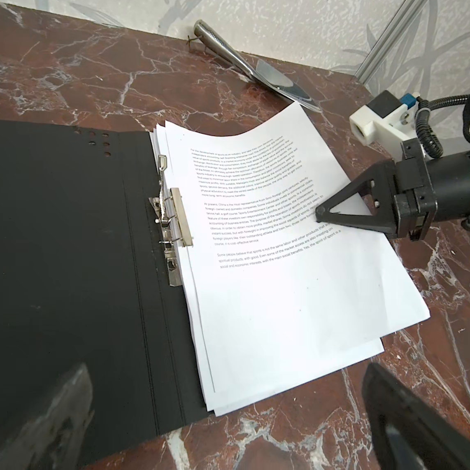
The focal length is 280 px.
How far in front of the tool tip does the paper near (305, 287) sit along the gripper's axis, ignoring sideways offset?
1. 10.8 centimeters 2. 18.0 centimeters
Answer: 2
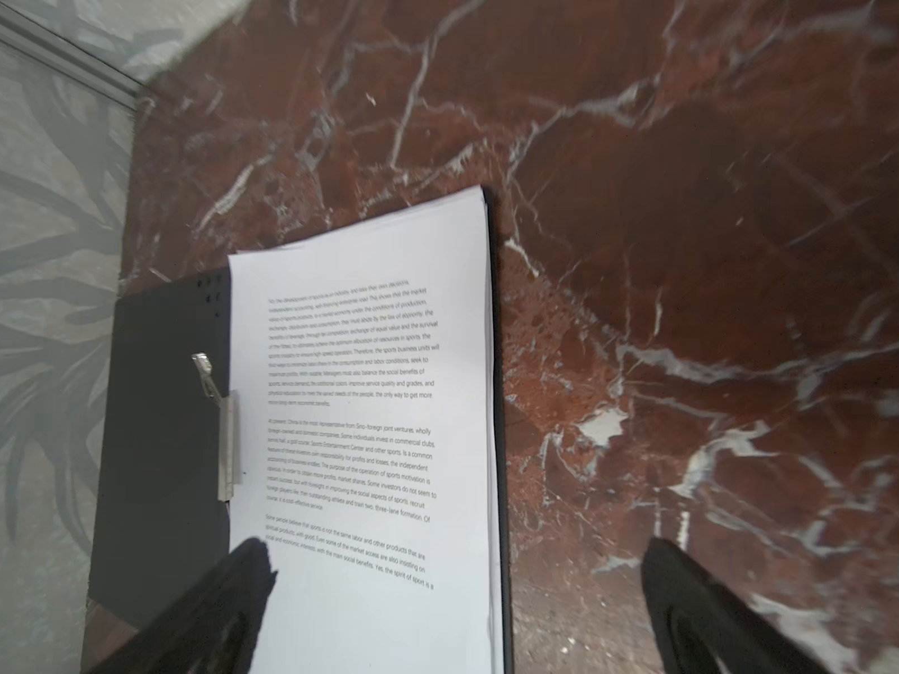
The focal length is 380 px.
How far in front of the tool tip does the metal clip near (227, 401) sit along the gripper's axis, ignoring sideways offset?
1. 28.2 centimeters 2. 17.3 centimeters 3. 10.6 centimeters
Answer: 2
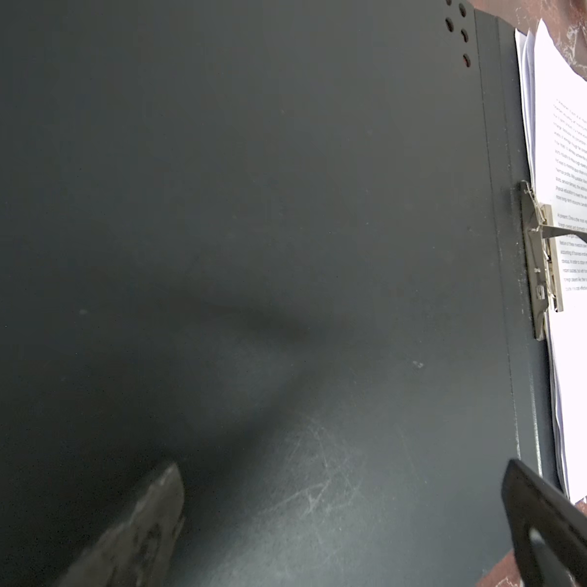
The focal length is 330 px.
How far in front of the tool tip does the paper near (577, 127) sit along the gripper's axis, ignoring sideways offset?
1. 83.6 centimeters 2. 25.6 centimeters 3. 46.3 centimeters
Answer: 2
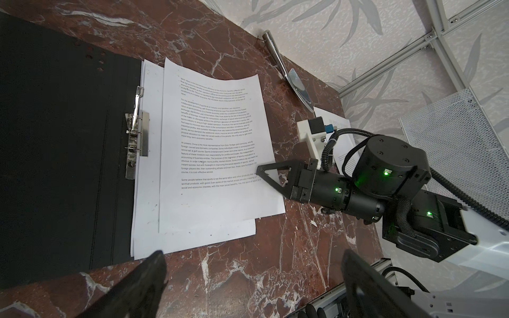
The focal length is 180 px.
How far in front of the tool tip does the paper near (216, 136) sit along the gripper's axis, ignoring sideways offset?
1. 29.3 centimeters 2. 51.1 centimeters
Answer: 1
